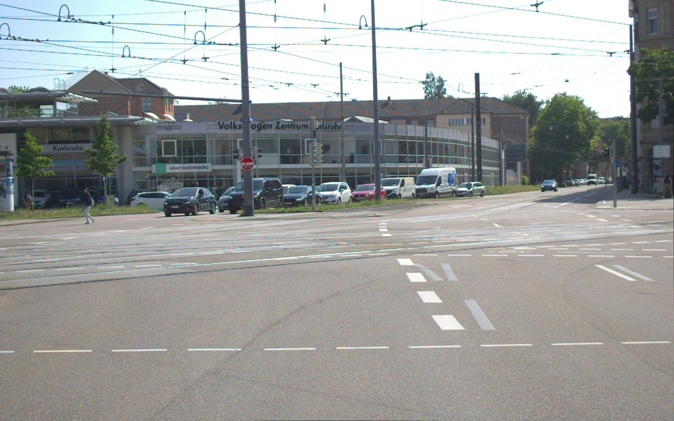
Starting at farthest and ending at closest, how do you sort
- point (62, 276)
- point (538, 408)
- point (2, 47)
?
point (2, 47) > point (62, 276) > point (538, 408)

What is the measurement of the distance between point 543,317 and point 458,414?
6.13m

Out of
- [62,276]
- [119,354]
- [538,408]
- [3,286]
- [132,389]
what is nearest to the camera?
[538,408]

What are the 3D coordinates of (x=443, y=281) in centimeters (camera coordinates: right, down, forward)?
(169, 118, 1878)

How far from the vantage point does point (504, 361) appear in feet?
35.0

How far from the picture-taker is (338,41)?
34.2 metres

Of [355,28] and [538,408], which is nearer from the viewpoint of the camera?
[538,408]

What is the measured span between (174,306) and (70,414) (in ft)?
23.9

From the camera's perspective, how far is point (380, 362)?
34.7ft

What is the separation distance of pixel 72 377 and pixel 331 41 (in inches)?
995

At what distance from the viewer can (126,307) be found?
15261 mm

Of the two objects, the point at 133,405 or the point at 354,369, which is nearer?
the point at 133,405

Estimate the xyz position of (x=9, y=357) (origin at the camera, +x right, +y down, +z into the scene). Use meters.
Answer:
(-2.93, 1.36, 10.84)

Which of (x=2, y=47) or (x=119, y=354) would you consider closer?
(x=119, y=354)

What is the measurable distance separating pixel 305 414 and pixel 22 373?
3013 mm

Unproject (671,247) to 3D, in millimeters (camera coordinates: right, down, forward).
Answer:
(7269, 889, 26011)

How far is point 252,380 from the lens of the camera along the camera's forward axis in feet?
31.7

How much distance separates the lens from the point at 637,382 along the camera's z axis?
375 inches

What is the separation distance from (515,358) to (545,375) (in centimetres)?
101

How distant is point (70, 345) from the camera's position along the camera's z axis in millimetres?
11696

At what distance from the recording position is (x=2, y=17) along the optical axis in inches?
1055

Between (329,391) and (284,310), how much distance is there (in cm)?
591

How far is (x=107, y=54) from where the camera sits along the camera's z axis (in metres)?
34.8
